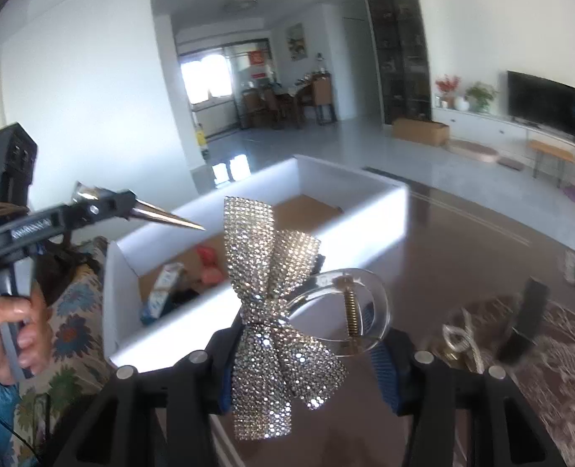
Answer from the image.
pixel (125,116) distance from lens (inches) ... 61.2
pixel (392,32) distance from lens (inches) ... 93.8
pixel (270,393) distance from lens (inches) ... 3.2
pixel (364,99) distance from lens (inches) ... 162.9
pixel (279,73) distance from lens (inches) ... 201.3
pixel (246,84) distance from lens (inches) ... 200.9
